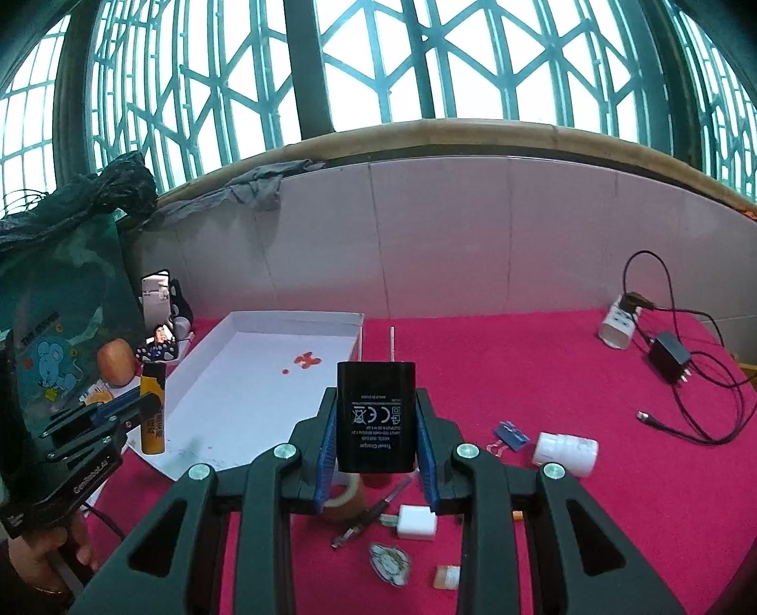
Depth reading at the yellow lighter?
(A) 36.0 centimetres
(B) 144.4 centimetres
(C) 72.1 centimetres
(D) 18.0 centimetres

D

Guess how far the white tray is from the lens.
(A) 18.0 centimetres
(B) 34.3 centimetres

B

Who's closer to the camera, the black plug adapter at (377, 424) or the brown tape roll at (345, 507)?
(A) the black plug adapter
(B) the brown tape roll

A

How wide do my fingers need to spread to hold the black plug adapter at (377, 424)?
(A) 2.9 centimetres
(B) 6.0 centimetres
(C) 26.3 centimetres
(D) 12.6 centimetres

A

